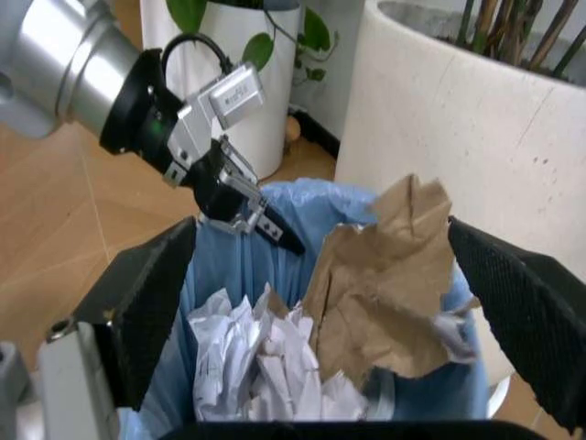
So how far is the spot at pixel (385,100) from the spot at pixel (383,127), in millimeters? Roughly is fine. 26
Point to any bin, then give the depth in millimeters. (Use 'none' if it's out of view.) (238,265), 291 mm
